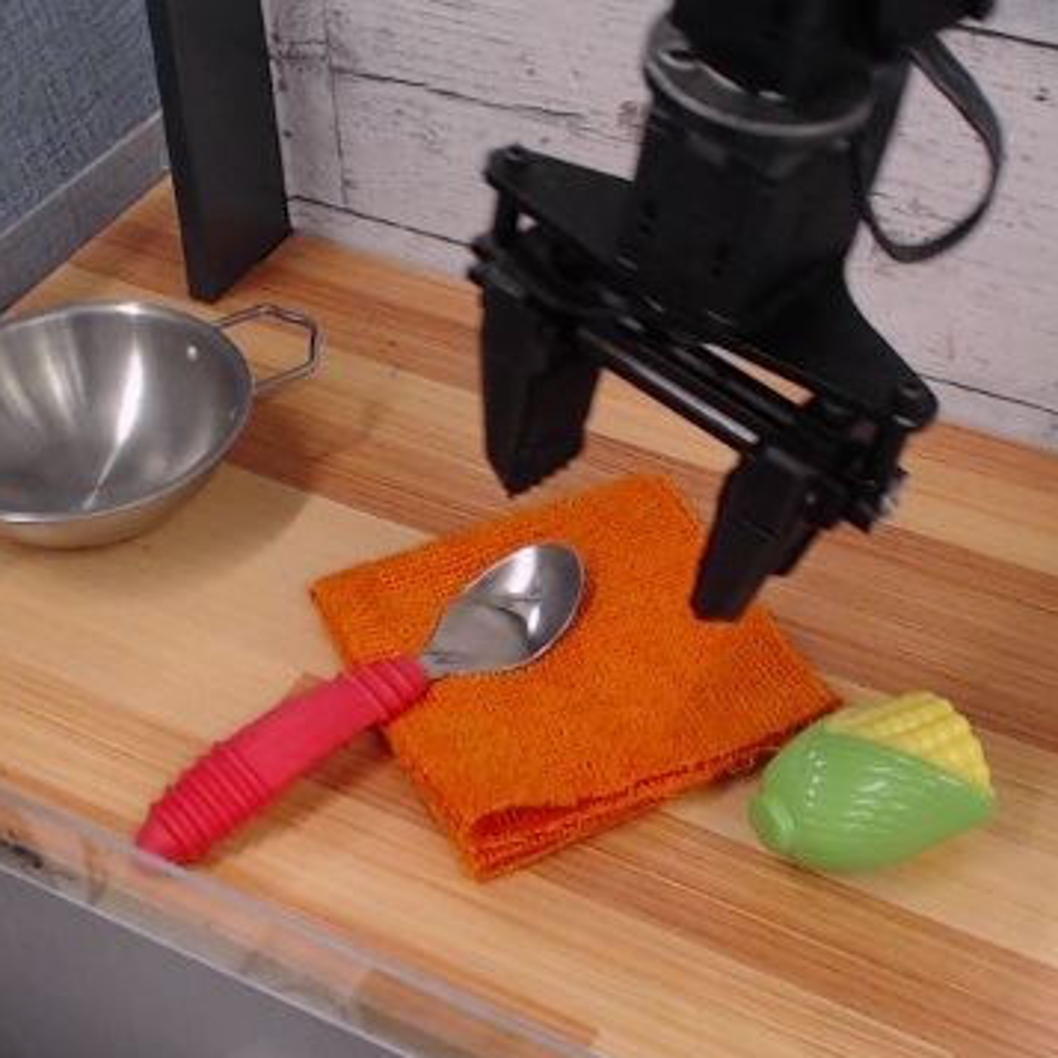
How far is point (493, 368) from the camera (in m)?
0.37
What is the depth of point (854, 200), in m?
0.34
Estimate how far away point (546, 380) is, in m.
0.37
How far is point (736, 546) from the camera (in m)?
0.35
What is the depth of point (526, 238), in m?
0.36
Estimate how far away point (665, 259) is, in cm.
32.7
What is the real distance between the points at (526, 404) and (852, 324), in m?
0.07
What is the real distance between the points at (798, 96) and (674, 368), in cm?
6.8
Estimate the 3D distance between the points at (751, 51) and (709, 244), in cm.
3.7
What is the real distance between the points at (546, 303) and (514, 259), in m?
0.01
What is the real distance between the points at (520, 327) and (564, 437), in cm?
4.4
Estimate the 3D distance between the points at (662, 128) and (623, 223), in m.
0.02
